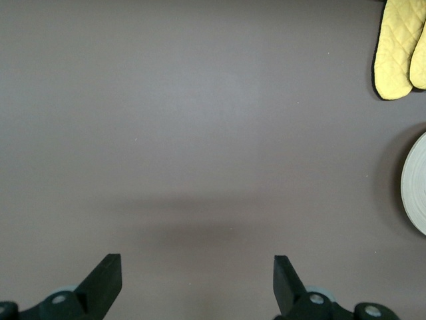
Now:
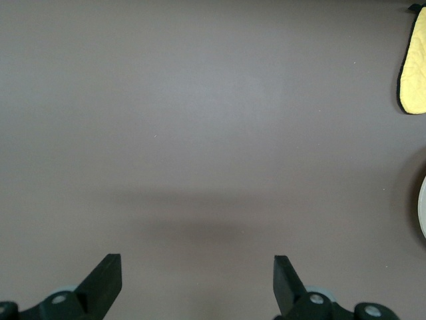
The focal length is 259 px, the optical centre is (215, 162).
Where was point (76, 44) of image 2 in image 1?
[48, 52]
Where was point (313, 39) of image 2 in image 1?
[286, 32]
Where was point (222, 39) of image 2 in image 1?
[196, 38]
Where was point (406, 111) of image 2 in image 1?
[382, 97]
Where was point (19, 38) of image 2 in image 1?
out of view
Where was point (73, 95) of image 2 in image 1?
[50, 103]
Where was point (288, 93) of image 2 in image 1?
[265, 87]
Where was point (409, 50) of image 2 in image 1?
[380, 37]
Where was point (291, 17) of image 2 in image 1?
[262, 11]
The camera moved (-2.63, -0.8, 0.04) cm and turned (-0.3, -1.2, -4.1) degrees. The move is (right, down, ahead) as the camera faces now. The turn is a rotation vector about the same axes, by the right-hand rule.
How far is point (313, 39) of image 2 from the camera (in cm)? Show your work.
Match in image 1: (286, 32)
Lens distortion: small
Without the rotation = (286, 32) rotated by (0.3, 1.2, 4.1) degrees = (301, 35)
Shift in x = 301 - 313 = -12 px
Pixels from centre = 301 - 215 = 86 px
Depth = (focal length * move right - pixels from centre * move ahead) / shift = (259 * (-2.63) - 86 * 0.04) / (-12) = (-681.17 - 3.44) / (-12) = -684.61 / (-12) = 57.1 cm
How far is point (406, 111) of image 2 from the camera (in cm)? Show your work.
Match in image 1: (382, 97)
Lens distortion: small
Without the rotation = (382, 97) rotated by (0.3, 1.2, 4.1) degrees = (394, 107)
Shift in x = 394 - 406 = -12 px
Pixels from centre = 394 - 215 = 179 px
Depth = (focal length * move right - pixels from centre * move ahead) / shift = (259 * (-2.63) - 179 * 0.04) / (-12) = (-681.17 - 7.16) / (-12) = -688.33 / (-12) = 57.4 cm
